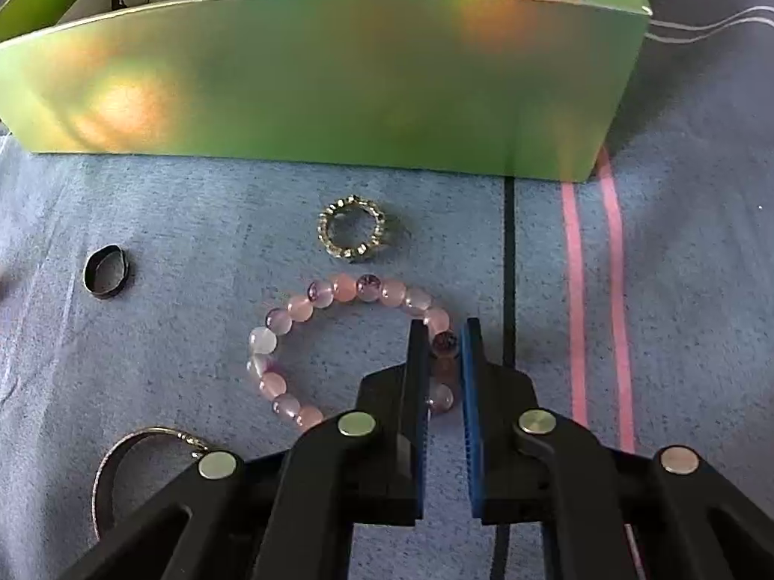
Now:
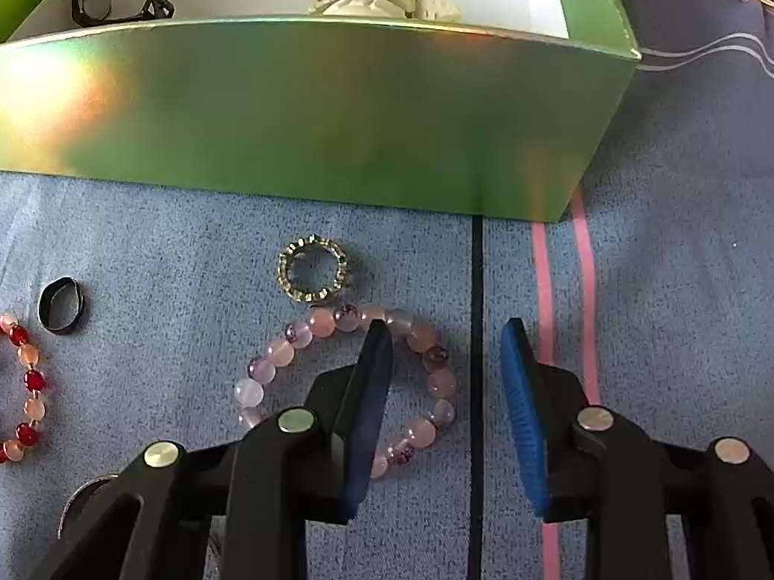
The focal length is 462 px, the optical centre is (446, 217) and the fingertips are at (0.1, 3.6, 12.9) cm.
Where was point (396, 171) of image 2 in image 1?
[431, 136]
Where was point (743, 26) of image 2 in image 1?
[765, 0]
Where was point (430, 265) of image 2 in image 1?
[464, 223]
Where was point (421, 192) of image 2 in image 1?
[455, 156]
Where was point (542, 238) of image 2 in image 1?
[571, 197]
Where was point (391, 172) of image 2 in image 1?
[426, 137]
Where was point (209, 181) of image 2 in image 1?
[254, 151]
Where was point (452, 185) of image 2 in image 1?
[484, 149]
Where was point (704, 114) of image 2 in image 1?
[727, 83]
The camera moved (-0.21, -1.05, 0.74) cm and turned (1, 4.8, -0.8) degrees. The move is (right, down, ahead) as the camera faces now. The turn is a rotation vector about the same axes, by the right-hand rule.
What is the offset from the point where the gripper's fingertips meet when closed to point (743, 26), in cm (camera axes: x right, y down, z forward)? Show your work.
Same point in image 1: (765, 0)
Lens distortion: too large to triangulate
Depth by eye: about 23.1 cm
Right of the camera: about 18.9 cm
Down from the camera: about -12.1 cm
From the fingertips = (right, down, depth) - fingertips = (18.9, -12.1, 23.1) - (0.1, 3.6, 12.9) = (18.8, -15.7, 10.2) cm
Is that point where the fingertips would close? no
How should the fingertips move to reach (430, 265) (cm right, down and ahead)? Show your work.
Same point in image 1: (464, 223)
Lens distortion: small
Corrected for the turn = (464, 223) rotated by (-1, -4.8, 0.8) degrees = (425, 231)
Shift in y = 231 - 265 = -34 px
Pixels from centre = 231 - 217 = 14 px
Depth = (focal length * move down - pixels from centre * move ahead) / shift = (462 * (-1.05) - 14 * 0.74) / (-34) = (-485.1 - 10.36) / (-34) = -495.46 / (-34) = 14.6 cm
Right of the camera = (x - centre x) * depth / focal length = (430 - 446) * 14.6 / 462 = -0.5 cm
Down from the camera = (y - centre y) * depth / focal length = (265 - 217) * 14.6 / 462 = 1.5 cm
From the fingertips = (right, down, depth) - fingertips = (-0.5, 1.5, 14.6) - (0.1, 3.6, 12.9) = (-0.6, -2.1, 1.7) cm
Is that point where the fingertips would close? no
